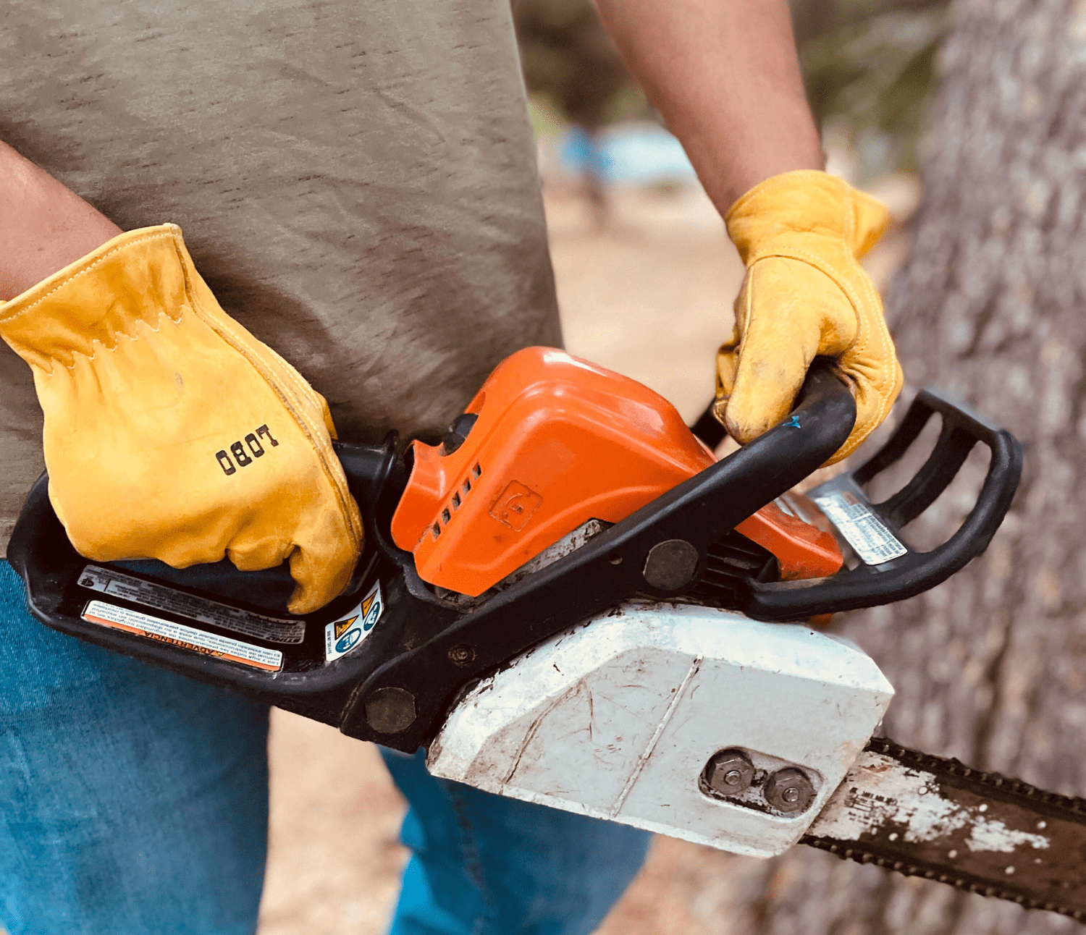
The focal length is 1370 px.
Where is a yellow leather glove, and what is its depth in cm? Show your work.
Location: (804, 304)
Edges: (810, 169), (827, 462)
Apparent span = sqrt((827 - 810)^2 + (462 - 169)^2) = 293 px
Actual span: about 13.3 cm
Distance from the camera = focal length * actual span / apparent span = 1370 * 13.3 / 293 = 62.2 cm
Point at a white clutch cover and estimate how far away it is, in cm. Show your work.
Location: (668, 722)
Edges: (434, 742), (886, 706)
Apparent span = sqrt((886 - 434)^2 + (742 - 706)^2) = 453 px
Actual span: about 19.0 cm
Distance from the camera = focal length * actual span / apparent span = 1370 * 19.0 / 453 = 57.5 cm
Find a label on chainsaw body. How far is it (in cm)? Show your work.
Location: (190, 606)
Edges: (80, 576), (303, 637)
Apparent span = sqrt((303 - 80)^2 + (637 - 576)^2) = 231 px
Actual span: about 10.3 cm
Distance from the camera = focal length * actual span / apparent span = 1370 * 10.3 / 231 = 61.1 cm
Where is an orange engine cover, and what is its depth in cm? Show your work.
Location: (562, 475)
Edges: (412, 475), (832, 537)
Apparent span = sqrt((832 - 412)^2 + (537 - 475)^2) = 425 px
Actual span: about 17.8 cm
Distance from the camera = focal length * actual span / apparent span = 1370 * 17.8 / 425 = 57.4 cm
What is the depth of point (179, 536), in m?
0.557
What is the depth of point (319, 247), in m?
0.597
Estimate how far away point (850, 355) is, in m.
0.617
